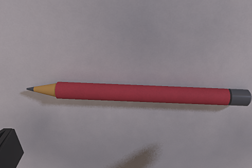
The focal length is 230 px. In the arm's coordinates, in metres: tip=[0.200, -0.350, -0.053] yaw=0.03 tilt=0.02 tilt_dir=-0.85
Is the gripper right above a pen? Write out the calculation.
Pen: pixel (145, 93)
Where the gripper would land: (140, 98)
Error right in the image ≈ 0.002 m
Error up in the image ≈ 0.010 m
Image right, in the arm's axes = (cos(yaw), sin(yaw)) = (cos(0.03), sin(0.03)) = (1.000, 0.030)
Image up, in the arm's axes = (-sin(yaw), cos(yaw)) = (-0.030, 1.000)
Move = error right × image right + error up × image up = 0.002 × (1.000, 0.030) + 0.010 × (-0.030, 1.000) = (0.002, 0.010) m
New position = tip + move = (0.200, -0.350) + (0.002, 0.010) = (0.202, -0.340) m
Length of the move = √(0.002² + 0.010²) = 0.010 m
Lined up (within 0.02 m)? 0.010 < 0.02, so yes
